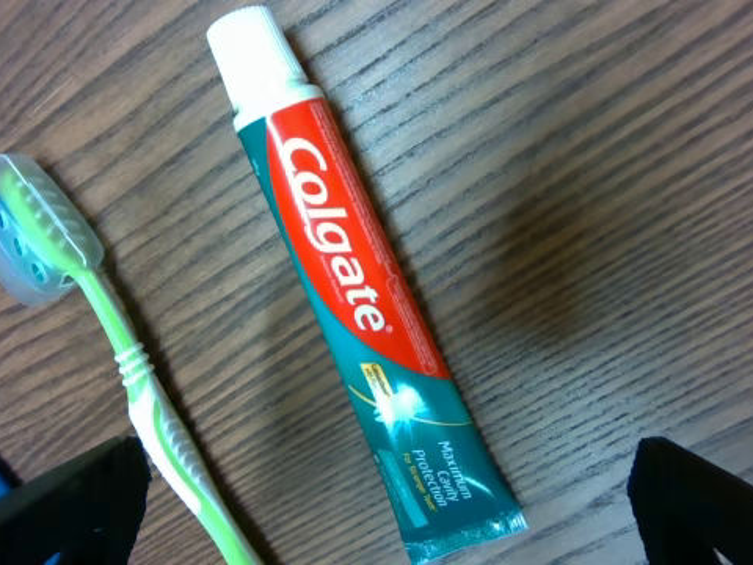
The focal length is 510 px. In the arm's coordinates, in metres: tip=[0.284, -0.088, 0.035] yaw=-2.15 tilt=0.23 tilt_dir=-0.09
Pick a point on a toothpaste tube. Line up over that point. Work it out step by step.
Toothpaste tube: pixel (457, 510)
Spot straight below the gripper: (394, 397)
Error right in the image: about 0.017 m
Error up in the image: about -0.035 m
Image right, in the arm's axes = (cos(yaw), sin(yaw)) = (cos(-2.15), sin(-2.15)) = (-0.547, -0.837)
Image up, in the arm's axes = (-sin(yaw), cos(yaw)) = (0.837, -0.547)
Move = error right * image right + error up * image up = 0.017 * (-0.547, -0.837) + (-0.035) * (0.837, -0.547) = (-0.039, 0.005) m
New position = tip + move = (0.284, -0.088) + (-0.039, 0.005) = (0.245, -0.083) m
Length of the move = sqrt((-0.039)^2 + 0.005^2) = 0.039 m
Lined up already (within 0.02 m)? 0.039 >= 0.02, so no
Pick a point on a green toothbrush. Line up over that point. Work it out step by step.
Green toothbrush: pixel (32, 236)
Spot straight below the gripper: (394, 397)
Error right in the image: about -0.093 m
Error up in the image: about 0.037 m
Image right, in the arm's axes = (cos(yaw), sin(yaw)) = (cos(-2.15), sin(-2.15)) = (-0.547, -0.837)
Image up, in the arm's axes = (-sin(yaw), cos(yaw)) = (0.837, -0.547)
Move = error right * image right + error up * image up = -0.093 * (-0.547, -0.837) + 0.037 * (0.837, -0.547) = (0.082, 0.058) m
New position = tip + move = (0.284, -0.088) + (0.082, 0.058) = (0.366, -0.030) m
Length of the move = sqrt(0.082^2 + 0.058^2) = 0.100 m
Lined up already (within 0.02 m)? 0.100 >= 0.02, so no
